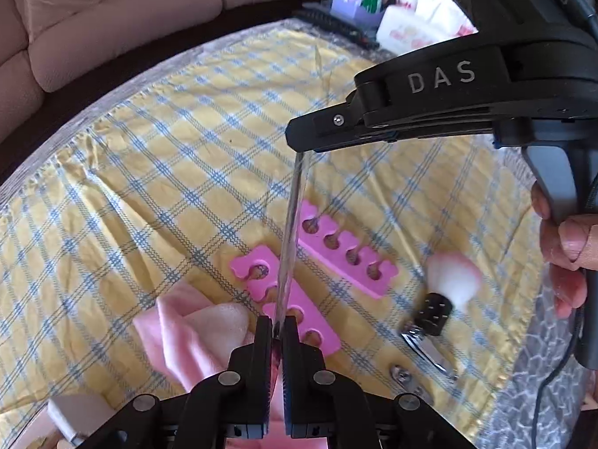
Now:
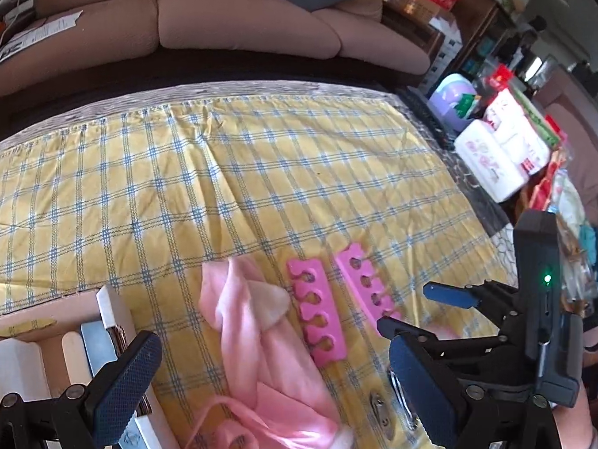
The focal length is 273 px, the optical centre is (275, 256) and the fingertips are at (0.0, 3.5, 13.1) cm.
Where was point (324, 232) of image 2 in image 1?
[260, 205]
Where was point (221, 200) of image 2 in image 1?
[133, 230]
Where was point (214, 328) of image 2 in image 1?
[177, 382]
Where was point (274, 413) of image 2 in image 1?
out of view
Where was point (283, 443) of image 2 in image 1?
out of view
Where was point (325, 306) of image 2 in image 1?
[293, 297]
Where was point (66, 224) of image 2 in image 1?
[17, 332]
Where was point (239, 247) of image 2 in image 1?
[170, 274]
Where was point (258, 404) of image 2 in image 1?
[259, 443]
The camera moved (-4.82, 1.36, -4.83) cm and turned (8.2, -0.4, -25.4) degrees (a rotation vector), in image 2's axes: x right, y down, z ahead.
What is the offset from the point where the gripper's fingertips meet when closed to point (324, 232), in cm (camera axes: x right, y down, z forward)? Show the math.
Match in image 1: (260, 205)
Lens distortion: small
With the camera's turn undone = (260, 205) rotated by (-8.2, 0.4, 25.4) degrees = (277, 242)
Parallax in x = 277 - 324 = -47 px
Pixels from centre = 277 - 275 = 2 px
Depth = (focal length * move right - pixels from centre * move ahead) / parallax = (273 * (-4.82) - 2 * (-4.83)) / (-47) = (-1315.86 - (-9.66)) / (-47) = -1306.2 / (-47) = 27.8 cm
Right of the camera = (x - centre x) * depth / focal length = (324 - 275) * 27.8 / 273 = 5.0 cm
Down from the camera = (y - centre y) * depth / focal length = (232 - 256) * 27.8 / 273 = -2.4 cm
Offset = (right, down, depth) - fingertips = (5.0, -2.4, 27.8) - (0.0, 3.5, 13.1) = (5.0, -5.9, 14.7) cm
If I closed now, would that point be between the fingertips? no
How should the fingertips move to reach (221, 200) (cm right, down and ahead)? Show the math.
Match in image 1: (133, 230)
Lens distortion: too large to triangulate
Estimated depth: about 25.1 cm
Right of the camera: about -5.0 cm
Down from the camera: about -5.3 cm
Offset = (right, down, depth) - fingertips = (-5.0, -5.3, 25.1) - (0.0, 3.5, 13.1) = (-5.0, -8.8, 12.0) cm
If I closed now, would that point be between the fingertips? no
